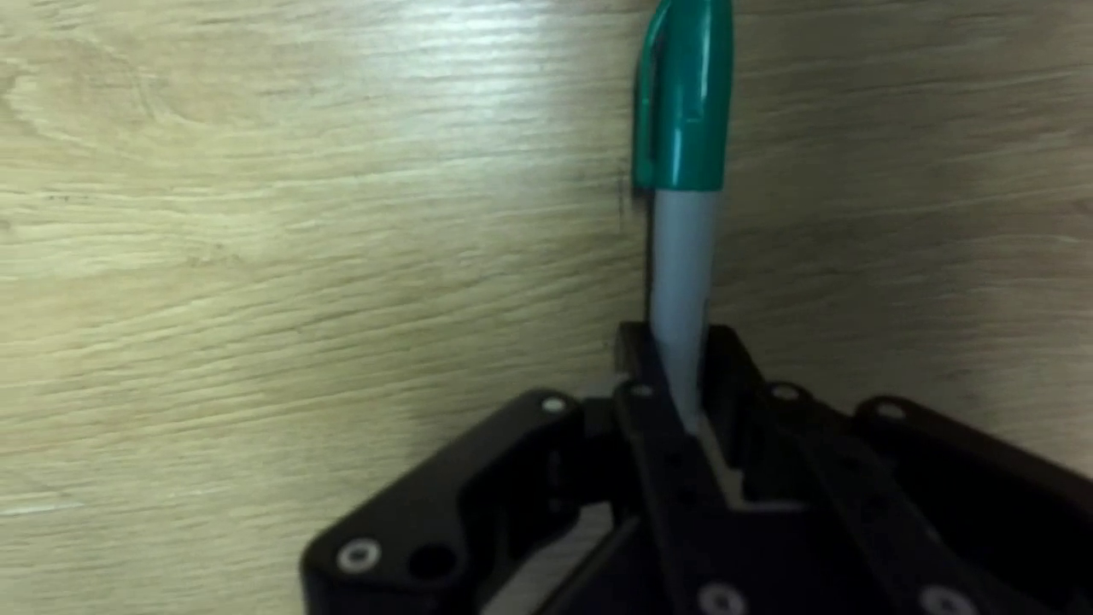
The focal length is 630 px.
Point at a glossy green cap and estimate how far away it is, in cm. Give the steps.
Position in the image: (692, 102)
Endpoints: (637, 91), (730, 96)
Size in the image = sqrt((730 - 637)**2 + (96 - 91)**2) = 93 px
Actual size ~ 2.3 cm
Distance from the camera = focal length * actual size / size in the image = 630 * 2.3 / 93 = 15.6 cm
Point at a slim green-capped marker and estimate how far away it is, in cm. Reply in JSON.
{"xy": [686, 223], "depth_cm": 15.1}
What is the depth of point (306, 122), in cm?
16.9
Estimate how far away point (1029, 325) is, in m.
0.198
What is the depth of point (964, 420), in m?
0.204
